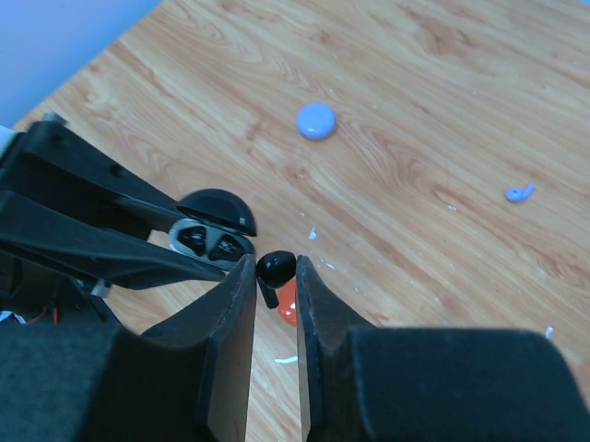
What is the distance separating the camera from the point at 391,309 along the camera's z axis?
0.374 m

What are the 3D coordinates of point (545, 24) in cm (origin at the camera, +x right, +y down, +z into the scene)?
(33.7, -26.0, 47.4)

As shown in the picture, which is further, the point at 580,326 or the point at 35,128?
the point at 580,326

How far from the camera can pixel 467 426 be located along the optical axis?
0.029m

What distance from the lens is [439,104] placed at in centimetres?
45.4

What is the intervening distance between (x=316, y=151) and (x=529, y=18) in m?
0.345

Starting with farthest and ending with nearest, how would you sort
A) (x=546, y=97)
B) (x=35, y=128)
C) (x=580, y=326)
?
(x=546, y=97) > (x=580, y=326) > (x=35, y=128)

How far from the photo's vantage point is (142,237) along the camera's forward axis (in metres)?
0.250

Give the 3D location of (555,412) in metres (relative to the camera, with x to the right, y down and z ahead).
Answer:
(0.022, 0.016, 0.030)

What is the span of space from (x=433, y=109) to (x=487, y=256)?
7.72 inches

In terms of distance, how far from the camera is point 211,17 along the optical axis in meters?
0.578

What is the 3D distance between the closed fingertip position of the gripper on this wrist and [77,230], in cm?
11.5

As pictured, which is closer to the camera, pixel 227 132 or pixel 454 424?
pixel 454 424

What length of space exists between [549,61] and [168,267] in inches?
20.55

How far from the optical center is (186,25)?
1.901 ft

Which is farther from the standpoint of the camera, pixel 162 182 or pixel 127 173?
pixel 162 182

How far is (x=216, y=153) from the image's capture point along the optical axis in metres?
0.479

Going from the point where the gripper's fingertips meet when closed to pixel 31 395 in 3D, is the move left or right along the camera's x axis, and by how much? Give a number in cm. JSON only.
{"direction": "left", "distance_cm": 1.6}

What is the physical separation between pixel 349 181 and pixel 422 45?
23.1 cm

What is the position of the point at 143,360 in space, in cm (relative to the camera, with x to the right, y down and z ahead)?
(-1.8, 1.7, 4.3)

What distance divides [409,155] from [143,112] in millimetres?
382

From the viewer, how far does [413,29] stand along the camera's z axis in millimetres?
505

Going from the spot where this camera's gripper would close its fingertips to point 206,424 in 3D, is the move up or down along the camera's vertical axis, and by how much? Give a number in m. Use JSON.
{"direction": "down", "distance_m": 0.020}

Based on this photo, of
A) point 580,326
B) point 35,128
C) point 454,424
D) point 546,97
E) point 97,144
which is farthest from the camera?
point 97,144

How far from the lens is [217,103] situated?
51.0 centimetres

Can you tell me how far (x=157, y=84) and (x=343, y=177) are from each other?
326 mm

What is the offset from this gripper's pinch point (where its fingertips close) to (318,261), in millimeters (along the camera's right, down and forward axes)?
(36, 28, 256)
